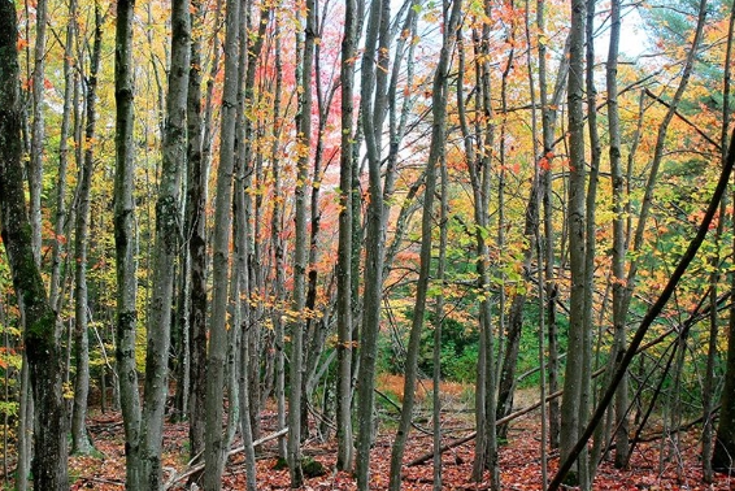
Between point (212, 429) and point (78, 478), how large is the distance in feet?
18.1

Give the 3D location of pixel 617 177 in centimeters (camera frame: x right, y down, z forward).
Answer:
(278, -76, 674)

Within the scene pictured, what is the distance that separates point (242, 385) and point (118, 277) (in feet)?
11.8

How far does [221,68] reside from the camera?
1077 centimetres

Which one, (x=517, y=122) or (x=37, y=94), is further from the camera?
(x=517, y=122)

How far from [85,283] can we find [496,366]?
7.28 m

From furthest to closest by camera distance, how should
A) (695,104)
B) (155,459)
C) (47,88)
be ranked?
1. (695,104)
2. (47,88)
3. (155,459)

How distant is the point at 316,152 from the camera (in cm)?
1014

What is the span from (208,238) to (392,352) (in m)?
8.24

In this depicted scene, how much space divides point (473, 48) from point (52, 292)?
21.6ft

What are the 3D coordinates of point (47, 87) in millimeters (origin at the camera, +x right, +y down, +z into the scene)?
(-7493, -3697, 13074)

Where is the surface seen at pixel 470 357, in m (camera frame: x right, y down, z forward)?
(4.20, 4.63, 23.94)

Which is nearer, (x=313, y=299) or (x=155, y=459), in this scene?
(x=155, y=459)

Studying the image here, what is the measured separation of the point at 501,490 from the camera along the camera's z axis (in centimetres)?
723

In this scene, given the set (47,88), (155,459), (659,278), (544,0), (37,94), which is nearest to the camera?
(155,459)

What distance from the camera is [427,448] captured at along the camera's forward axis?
1160cm

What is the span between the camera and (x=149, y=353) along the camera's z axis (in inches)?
158

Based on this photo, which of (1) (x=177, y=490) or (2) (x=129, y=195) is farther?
(1) (x=177, y=490)

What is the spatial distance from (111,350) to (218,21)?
16911 mm

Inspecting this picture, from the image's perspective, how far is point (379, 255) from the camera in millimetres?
4849

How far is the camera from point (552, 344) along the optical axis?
685 centimetres

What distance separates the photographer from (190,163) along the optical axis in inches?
256

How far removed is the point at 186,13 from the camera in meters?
4.21
